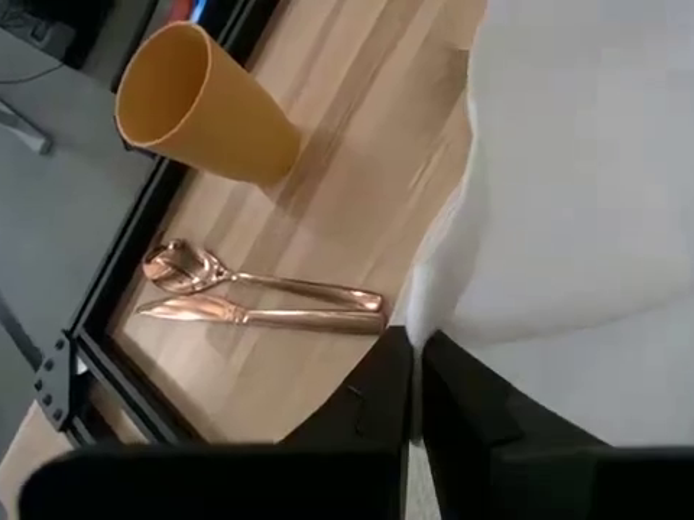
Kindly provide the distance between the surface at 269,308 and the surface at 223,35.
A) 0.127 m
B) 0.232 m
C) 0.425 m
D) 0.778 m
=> B
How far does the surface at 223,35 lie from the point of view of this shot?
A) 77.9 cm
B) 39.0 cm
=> B
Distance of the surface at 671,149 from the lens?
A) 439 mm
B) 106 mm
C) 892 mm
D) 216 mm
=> D
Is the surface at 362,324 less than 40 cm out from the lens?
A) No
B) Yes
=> B
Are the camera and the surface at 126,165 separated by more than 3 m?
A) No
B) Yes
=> A
